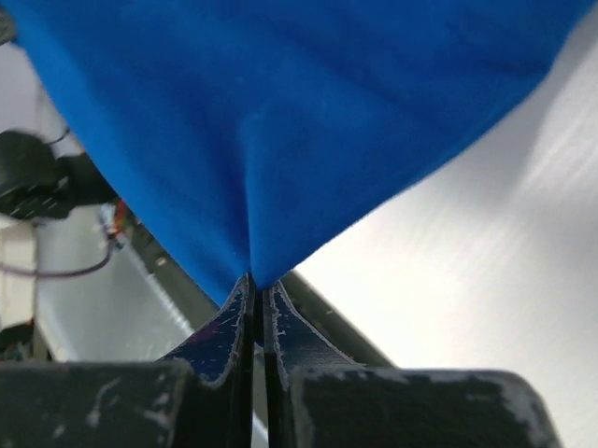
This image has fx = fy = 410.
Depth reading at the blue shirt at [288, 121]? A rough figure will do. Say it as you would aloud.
One hundred sixty-four millimetres
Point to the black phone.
Not visible
